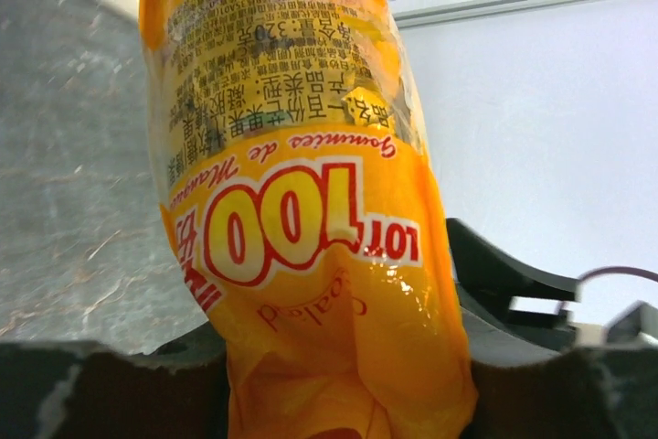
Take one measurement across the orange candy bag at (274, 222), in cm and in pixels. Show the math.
True span ≈ 5.7 cm
Edge pixels: (170, 242), (438, 193)
Apparent span = √((438 - 170)² + (242 - 193)²) = 272 px
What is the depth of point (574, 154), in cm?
77.6
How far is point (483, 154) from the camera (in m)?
0.837
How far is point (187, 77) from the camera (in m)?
0.084
